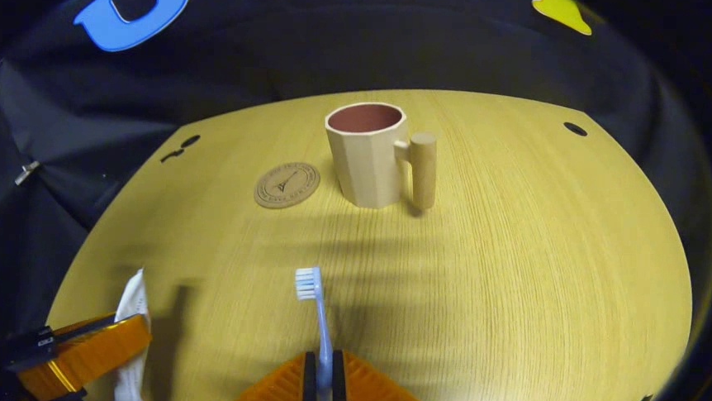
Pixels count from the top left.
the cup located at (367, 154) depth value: 21.8 cm.
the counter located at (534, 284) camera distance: 17.8 cm.
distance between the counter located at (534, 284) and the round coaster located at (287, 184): 29.1 cm.
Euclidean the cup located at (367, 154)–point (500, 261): 15.4 cm.
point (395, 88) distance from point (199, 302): 52.1 cm.
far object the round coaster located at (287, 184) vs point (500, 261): The round coaster located at (287, 184).
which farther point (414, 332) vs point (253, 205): Point (253, 205).
